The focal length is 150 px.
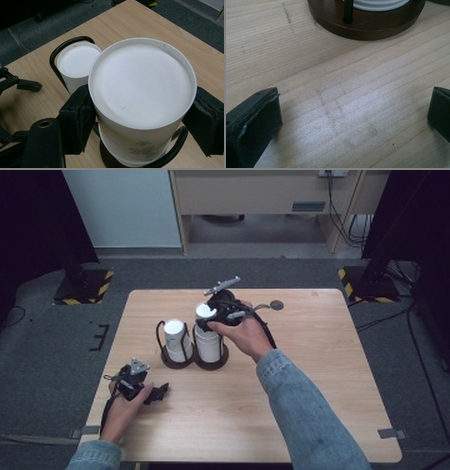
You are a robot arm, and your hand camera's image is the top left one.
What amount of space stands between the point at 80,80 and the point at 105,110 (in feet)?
0.321

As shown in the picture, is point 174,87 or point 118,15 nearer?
point 174,87

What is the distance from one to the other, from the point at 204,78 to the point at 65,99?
29.0 centimetres

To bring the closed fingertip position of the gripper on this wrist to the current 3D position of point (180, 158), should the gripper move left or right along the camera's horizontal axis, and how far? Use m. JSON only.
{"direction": "right", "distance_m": 0.093}

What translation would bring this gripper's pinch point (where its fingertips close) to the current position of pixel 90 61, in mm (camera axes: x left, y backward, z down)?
(43, -66, -32)

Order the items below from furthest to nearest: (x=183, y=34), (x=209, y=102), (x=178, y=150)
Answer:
(x=183, y=34) > (x=178, y=150) > (x=209, y=102)

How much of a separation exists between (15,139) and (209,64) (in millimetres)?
395

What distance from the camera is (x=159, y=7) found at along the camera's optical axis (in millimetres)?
1355

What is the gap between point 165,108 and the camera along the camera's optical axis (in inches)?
2.93

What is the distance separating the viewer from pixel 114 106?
0.078 meters

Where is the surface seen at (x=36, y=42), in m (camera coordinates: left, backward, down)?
(0.618, -1.302, -0.342)

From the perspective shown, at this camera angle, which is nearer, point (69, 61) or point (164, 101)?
point (164, 101)

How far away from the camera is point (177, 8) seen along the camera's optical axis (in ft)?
4.321

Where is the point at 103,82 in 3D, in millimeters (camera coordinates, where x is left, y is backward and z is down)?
(5, -85, -1)

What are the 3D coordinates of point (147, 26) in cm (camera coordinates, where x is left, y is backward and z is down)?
(-9.4, -39.7, -15.2)

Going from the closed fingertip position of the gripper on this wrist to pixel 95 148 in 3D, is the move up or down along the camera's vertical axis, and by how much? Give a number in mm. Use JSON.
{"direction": "down", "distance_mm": 102}

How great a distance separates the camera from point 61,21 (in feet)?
4.611

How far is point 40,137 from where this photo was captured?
60 millimetres

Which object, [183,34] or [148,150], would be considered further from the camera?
[183,34]

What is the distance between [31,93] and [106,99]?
11.79 inches

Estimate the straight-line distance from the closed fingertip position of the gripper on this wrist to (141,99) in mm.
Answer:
33

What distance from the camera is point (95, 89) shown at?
0.272ft

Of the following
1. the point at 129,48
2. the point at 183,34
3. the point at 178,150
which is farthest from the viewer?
the point at 183,34

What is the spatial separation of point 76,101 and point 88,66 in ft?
0.333

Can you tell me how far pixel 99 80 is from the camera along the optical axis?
3.38 inches

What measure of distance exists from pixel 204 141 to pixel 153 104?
0.031m

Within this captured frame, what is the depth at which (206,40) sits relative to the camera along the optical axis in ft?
3.617
